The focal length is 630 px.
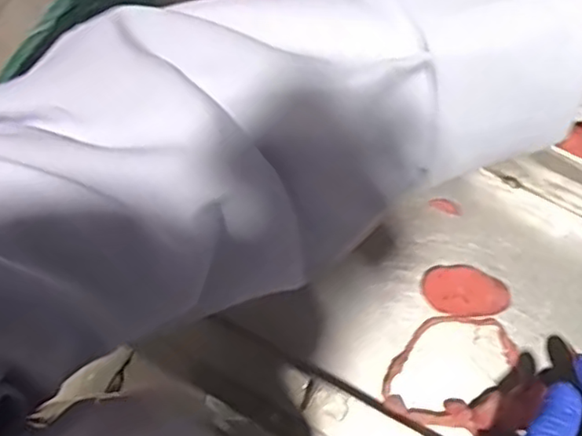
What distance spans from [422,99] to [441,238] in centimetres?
21.9

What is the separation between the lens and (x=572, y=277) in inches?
16.85

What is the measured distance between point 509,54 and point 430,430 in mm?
264

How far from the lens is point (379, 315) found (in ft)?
1.418

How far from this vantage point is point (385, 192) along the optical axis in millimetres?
272

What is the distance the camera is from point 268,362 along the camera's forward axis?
1.688 ft

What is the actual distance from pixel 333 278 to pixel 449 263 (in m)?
0.083

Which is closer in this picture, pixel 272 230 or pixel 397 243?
pixel 272 230

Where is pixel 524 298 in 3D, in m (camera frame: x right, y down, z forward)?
(0.162, 0.056, 0.425)

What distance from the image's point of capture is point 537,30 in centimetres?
22.9

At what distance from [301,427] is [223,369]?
0.080m

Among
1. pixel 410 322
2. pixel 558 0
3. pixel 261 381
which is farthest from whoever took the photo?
pixel 261 381

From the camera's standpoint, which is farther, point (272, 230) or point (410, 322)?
point (410, 322)

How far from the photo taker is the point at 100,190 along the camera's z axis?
0.651 feet

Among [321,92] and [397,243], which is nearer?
[321,92]

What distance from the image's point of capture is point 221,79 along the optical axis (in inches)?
8.65

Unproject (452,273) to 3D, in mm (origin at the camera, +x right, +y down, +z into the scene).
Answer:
(112, 38, 430)

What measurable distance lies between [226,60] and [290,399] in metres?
0.361

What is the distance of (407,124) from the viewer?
24.7 centimetres

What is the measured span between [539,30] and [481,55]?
0.94 inches

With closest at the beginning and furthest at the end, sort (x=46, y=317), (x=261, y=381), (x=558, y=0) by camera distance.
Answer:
(x=46, y=317) < (x=558, y=0) < (x=261, y=381)

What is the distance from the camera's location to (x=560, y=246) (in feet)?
1.424

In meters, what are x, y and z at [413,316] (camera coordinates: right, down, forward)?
(0.084, 0.068, 0.428)
